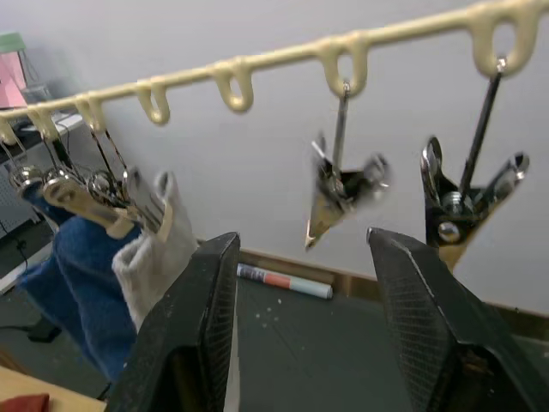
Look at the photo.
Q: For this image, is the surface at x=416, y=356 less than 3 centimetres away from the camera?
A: no
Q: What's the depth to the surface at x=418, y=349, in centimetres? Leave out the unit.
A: 7.1
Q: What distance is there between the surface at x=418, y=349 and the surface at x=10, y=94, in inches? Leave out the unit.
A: 52.7
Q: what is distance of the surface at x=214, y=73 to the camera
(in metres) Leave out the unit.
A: 0.131
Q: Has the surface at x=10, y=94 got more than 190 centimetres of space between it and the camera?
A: no
